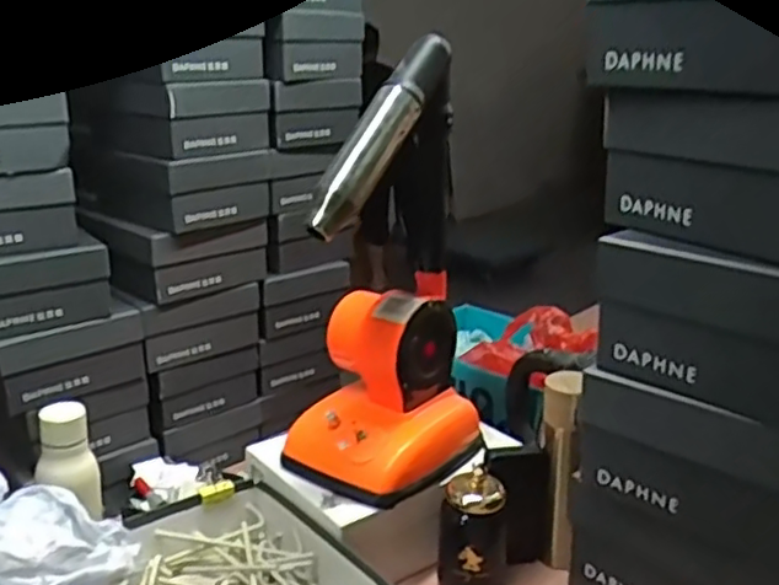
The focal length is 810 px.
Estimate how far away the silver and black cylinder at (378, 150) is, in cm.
87.3
